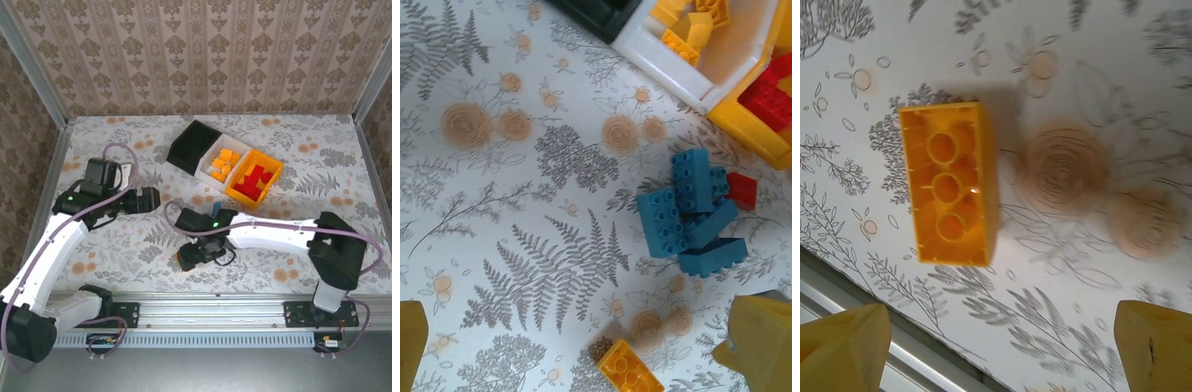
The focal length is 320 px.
- the orange-yellow bin at pixel (764, 135) sideways correction: right 20.5 cm
- depth reading for the orange-yellow bin at pixel (764, 135): 33.9 cm
